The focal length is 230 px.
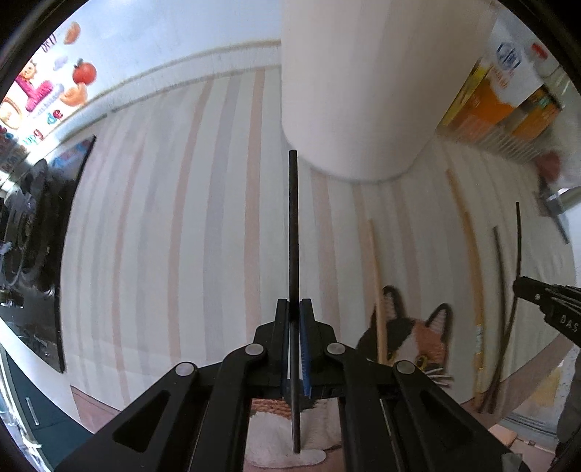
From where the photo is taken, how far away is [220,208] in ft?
0.617

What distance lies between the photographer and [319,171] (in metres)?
0.195

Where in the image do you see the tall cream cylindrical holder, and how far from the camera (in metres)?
(364,89), 0.117 metres

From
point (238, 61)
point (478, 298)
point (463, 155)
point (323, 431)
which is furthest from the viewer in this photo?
point (238, 61)

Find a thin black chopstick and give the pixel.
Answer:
(293,224)

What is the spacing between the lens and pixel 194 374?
0.059 m

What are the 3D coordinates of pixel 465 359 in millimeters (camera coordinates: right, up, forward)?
(164, -112, 138)

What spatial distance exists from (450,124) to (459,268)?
0.647 feet

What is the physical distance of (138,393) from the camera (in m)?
0.137

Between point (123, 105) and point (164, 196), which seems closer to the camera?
point (164, 196)

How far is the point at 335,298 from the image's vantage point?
0.162 metres

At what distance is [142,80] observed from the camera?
0.803 feet

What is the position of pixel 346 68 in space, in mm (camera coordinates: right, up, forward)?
(34, 103, 107)

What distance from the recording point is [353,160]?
0.179 m

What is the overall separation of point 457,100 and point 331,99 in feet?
0.688

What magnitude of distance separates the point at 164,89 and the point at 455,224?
436mm

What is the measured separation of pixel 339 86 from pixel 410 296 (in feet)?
0.544

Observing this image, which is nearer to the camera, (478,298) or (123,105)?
(478,298)

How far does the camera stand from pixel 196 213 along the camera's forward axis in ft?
0.616
